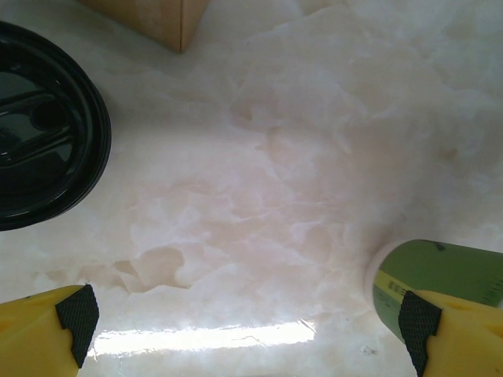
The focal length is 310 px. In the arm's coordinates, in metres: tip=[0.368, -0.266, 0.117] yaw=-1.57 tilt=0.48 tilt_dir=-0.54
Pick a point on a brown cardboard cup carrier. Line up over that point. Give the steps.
Brown cardboard cup carrier: pixel (170, 21)
Going straight down, the gripper lands at: (207, 238)
Offset right in the picture ≈ -0.021 m
Offset up in the picture ≈ 0.111 m
Picture right, in the arm's axes = (cos(yaw), sin(yaw)) = (cos(-1.57), sin(-1.57)) = (0.001, -1.000)
Picture up, in the arm's axes = (-sin(yaw), cos(yaw)) = (1.000, 0.001)
Move = offset right * picture right + offset up * picture up = -0.021 * (0.001, -1.000) + 0.111 * (1.000, 0.001) = (0.111, 0.021) m
New position = tip + move = (0.368, -0.266) + (0.111, 0.021) = (0.479, -0.245) m
Length of the move = sqrt(0.111^2 + 0.021^2) = 0.113 m
Already lined up (within 0.02 m)? 0.113 >= 0.02, so no
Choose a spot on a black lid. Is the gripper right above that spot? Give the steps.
Black lid: pixel (55, 121)
Going straight down, the gripper lands at: (207, 238)
Offset right in the picture ≈ -0.077 m
Offset up in the picture ≈ 0.065 m
Picture right, in the arm's axes = (cos(yaw), sin(yaw)) = (cos(-1.57), sin(-1.57)) = (0.001, -1.000)
Picture up, in the arm's axes = (-sin(yaw), cos(yaw)) = (1.000, 0.001)
Move = offset right * picture right + offset up * picture up = -0.077 * (0.001, -1.000) + 0.065 * (1.000, 0.001) = (0.065, 0.077) m
New position = tip + move = (0.368, -0.266) + (0.065, 0.077) = (0.433, -0.189) m
Length of the move = sqrt(0.065^2 + 0.077^2) = 0.101 m
Lined up (within 0.02 m)? 0.101 >= 0.02, so no
